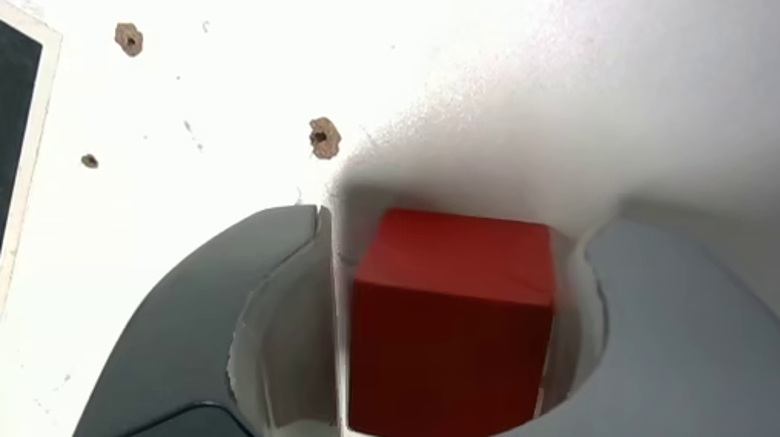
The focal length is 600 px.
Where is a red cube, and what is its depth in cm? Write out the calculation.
Location: (453, 290)
Endpoints: (353, 321), (548, 341)
Span in pixels = sqrt((548 - 353)^2 + (341 - 321)^2) = 196 px
Physical span ≈ 3.7 cm
Distance from the camera = focal length * physical span / span in pixels = 600 * 3.7 / 196 = 11.3 cm
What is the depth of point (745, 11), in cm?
11.4
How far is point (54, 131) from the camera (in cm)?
17.0
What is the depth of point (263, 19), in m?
0.140
